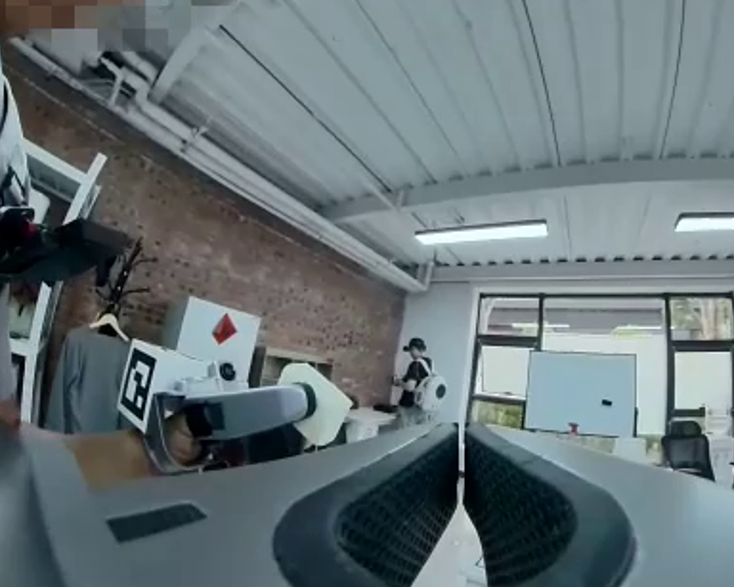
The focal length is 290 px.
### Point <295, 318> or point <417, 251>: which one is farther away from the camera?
point <417, 251>

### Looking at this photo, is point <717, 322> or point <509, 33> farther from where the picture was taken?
point <717, 322>

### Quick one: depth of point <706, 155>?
0.93 metres

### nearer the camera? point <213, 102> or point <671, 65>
point <671, 65>

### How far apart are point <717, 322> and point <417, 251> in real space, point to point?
4.21 metres

